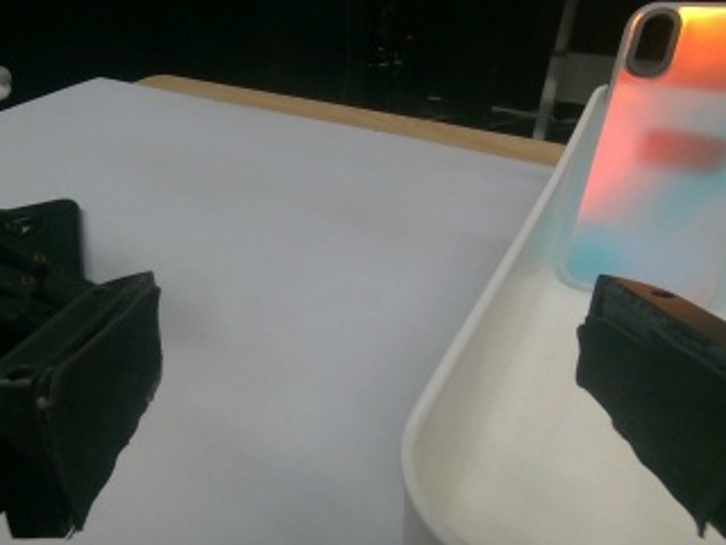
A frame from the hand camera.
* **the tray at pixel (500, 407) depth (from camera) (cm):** 21.8
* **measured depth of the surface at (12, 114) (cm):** 50.1
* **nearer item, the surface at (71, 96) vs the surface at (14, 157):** surface at (14, 157)
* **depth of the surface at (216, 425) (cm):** 20.8
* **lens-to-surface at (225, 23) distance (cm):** 146.7
